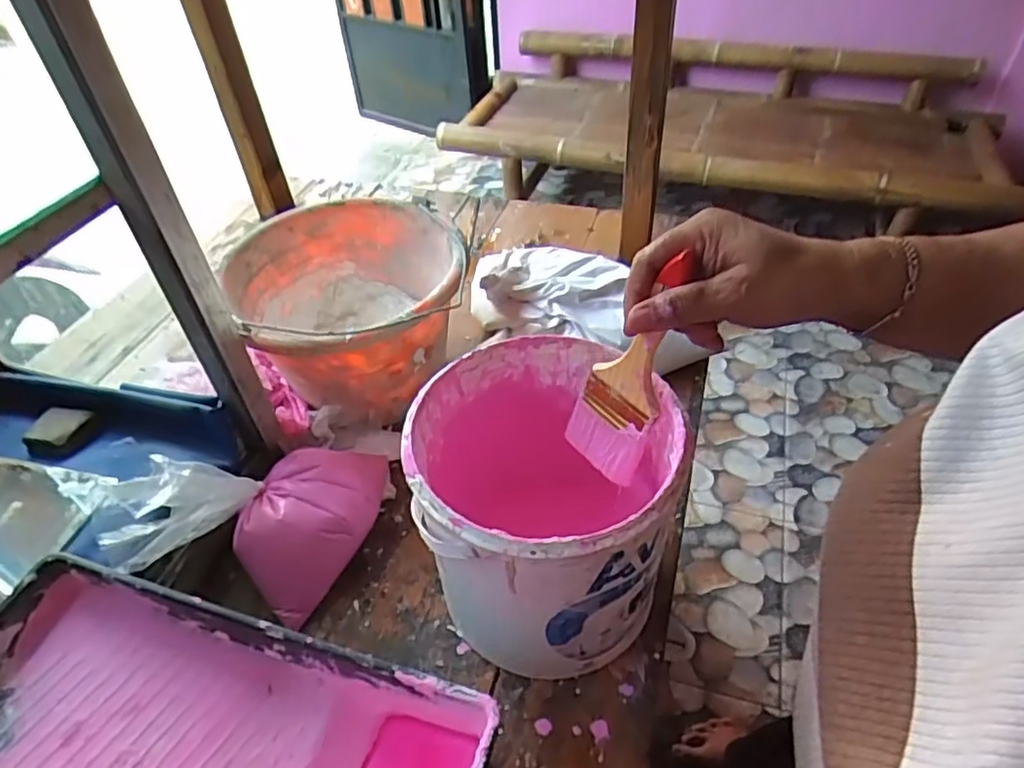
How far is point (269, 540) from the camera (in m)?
0.461
